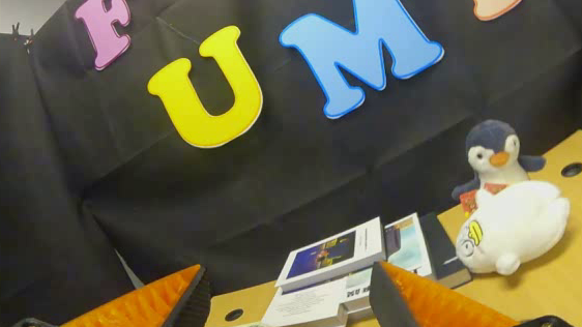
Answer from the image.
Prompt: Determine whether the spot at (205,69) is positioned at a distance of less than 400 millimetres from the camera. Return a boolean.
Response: False

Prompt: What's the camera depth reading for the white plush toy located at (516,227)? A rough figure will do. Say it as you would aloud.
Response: Four hundred fifteen millimetres.

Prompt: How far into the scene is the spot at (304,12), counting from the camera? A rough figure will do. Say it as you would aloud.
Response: Eight hundred two millimetres.

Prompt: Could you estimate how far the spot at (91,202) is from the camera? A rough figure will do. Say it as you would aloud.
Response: One thousand forty-five millimetres.

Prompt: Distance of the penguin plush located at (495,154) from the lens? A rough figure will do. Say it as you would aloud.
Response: Five hundred fourteen millimetres.

